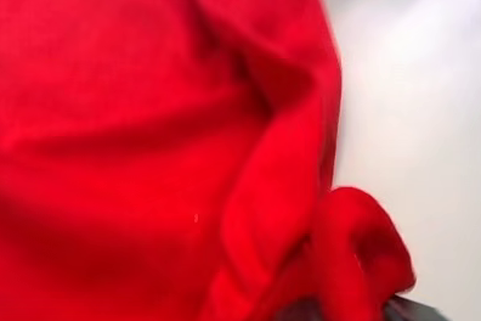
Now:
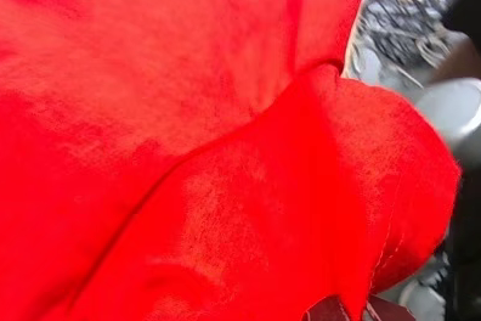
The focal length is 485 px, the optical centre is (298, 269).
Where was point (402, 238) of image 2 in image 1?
moved
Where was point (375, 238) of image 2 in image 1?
moved
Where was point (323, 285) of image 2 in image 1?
moved
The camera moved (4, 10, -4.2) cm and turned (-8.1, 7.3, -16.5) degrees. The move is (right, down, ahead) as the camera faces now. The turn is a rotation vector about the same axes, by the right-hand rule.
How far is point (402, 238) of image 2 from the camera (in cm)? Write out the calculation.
Same point in image 1: it moved, so can't triangulate
Depth: about 10.2 cm
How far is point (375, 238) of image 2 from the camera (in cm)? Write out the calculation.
Same point in image 1: it moved, so can't triangulate
Depth: about 9.1 cm
